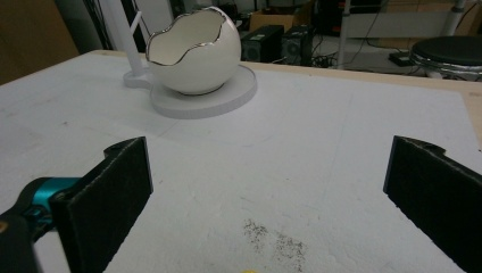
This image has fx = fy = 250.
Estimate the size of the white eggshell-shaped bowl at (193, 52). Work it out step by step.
Real span ≈ 12.2 cm
Edges: (149, 66), (238, 41)
Span in pixels = √((238 − 149)² + (66 − 41)²) = 92 px
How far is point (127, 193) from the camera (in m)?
0.072
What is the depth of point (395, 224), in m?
0.183
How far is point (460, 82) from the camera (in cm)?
34.0
